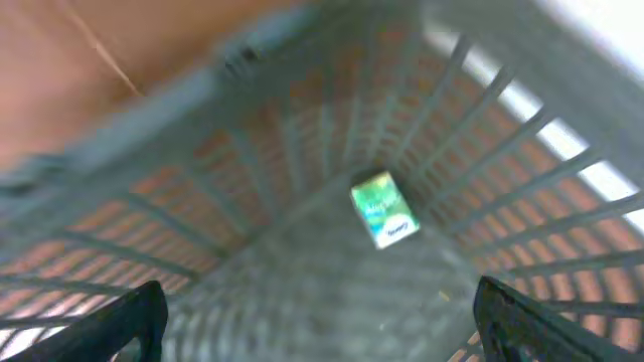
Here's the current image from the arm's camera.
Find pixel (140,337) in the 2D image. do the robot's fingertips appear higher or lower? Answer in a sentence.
The robot's fingertips are higher in the 2D image.

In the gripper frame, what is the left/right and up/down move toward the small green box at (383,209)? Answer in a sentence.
It's 68 mm to the right and 117 mm down in the gripper's frame.

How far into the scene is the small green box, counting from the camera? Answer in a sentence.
The small green box sits about 366 mm away.

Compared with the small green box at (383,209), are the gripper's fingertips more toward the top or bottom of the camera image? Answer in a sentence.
The gripper's fingertips are nearer the bottom of the camera image than the small green box at (383,209).

